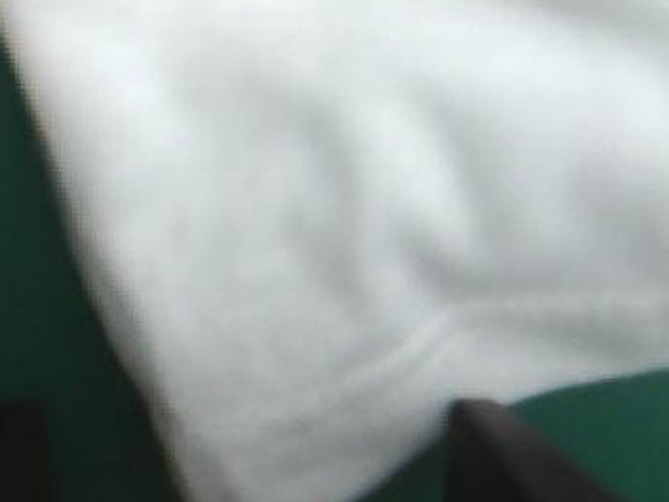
[request] For this image, determine the depth of the T-shirt @ (405, 90). Use cm. Tell me briefly.
[reply] 10.7cm or so.
[request] What's the depth to the spot at pixel (151, 183) (cm)? Tell me briefly.
[reply] About 10.1cm from the camera.
[request] the depth at the spot at pixel (18, 153) (cm)? Tell me briefly.
[reply] Depth: 10.0cm.
[request] Looking at this photo, would you say the spot at pixel (430, 409) is nearer to the camera than the spot at pixel (21, 154)? Write 1 for yes and 0 for no.
[reply] 0
[request] please estimate depth for the spot at pixel (668, 145)
Use cm. Tell me briefly.
[reply] Depth: 11.6cm.
[request] how far is it the spot at pixel (21, 154) to the T-shirt @ (405, 90)
Use cm. Tell me briefly.
[reply] Roughly 4.3cm.
[request] Quick one: depth of the spot at pixel (293, 316) (cm)? Tell me briefly.
[reply] Roughly 11.5cm.
